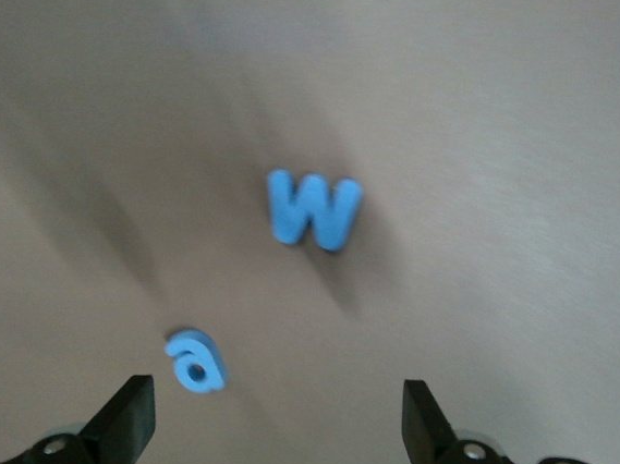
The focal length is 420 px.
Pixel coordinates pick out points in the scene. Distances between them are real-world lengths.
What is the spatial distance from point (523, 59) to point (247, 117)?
0.363ft

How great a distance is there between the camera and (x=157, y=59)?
0.578 feet

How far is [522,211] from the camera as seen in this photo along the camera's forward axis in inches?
7.05

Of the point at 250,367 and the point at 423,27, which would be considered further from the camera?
the point at 250,367

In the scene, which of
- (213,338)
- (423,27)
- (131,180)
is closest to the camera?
(423,27)

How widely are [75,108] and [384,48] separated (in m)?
0.136

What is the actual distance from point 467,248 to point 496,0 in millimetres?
98

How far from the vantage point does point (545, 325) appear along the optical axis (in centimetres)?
19.3

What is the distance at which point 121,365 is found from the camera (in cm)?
22.7

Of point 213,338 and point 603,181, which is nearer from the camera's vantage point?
point 603,181

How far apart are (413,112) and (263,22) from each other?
7.0cm

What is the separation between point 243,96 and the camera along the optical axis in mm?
177

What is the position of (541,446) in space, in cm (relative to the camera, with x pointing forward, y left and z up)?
(21.4, -11.9, -11.0)

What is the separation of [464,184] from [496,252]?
0.112 ft

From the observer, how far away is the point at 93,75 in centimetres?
18.1

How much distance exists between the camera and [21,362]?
9.21 inches

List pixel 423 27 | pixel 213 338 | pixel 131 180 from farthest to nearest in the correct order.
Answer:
1. pixel 213 338
2. pixel 131 180
3. pixel 423 27

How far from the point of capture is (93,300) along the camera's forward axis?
216 mm

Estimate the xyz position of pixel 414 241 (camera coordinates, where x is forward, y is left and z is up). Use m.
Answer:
(0.188, -0.046, -0.004)

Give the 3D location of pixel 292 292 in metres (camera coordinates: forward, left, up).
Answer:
(0.203, 0.008, -0.029)

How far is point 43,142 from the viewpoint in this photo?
0.193m

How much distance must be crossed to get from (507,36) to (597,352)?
0.482 feet

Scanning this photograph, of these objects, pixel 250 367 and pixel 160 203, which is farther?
pixel 250 367
